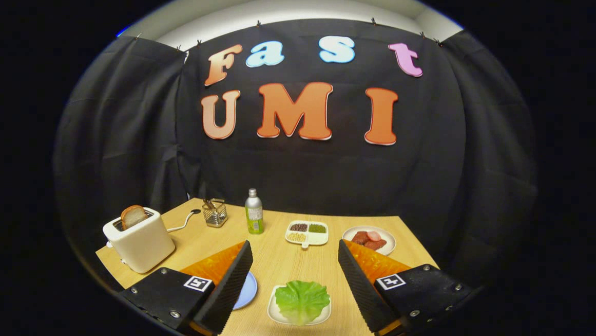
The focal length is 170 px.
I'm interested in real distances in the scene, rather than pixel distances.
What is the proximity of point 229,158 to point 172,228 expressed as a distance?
55.4cm

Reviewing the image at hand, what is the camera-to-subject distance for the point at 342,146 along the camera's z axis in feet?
2.52

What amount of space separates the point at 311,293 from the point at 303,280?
63 mm

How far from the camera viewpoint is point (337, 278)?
0.34m

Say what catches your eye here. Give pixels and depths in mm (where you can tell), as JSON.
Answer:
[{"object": "leafy greens", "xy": [302, 301]}, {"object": "toaster", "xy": [140, 239]}, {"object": "blue plate", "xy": [246, 290], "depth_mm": 278}, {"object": "white tray", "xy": [274, 311]}, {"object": "wire holder", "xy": [215, 214]}, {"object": "bottle", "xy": [254, 211], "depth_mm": 559}]

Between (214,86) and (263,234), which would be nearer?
(263,234)

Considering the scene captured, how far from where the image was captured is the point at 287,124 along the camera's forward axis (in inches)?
31.60

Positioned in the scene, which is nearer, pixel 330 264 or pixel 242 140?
pixel 330 264

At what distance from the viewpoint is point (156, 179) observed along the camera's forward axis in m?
0.88

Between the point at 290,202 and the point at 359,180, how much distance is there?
14.79 inches

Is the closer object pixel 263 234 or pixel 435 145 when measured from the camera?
pixel 263 234

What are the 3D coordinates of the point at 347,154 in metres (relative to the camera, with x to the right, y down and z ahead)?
(0.230, -0.073, 0.770)

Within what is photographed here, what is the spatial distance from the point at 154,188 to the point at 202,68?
1.08m

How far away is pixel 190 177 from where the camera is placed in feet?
3.56

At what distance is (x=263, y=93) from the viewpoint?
31.80 inches

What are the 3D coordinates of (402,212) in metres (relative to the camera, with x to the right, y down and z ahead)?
(0.570, 0.267, 0.753)

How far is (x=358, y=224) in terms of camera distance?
0.61 meters

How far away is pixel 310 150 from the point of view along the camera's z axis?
2.635ft
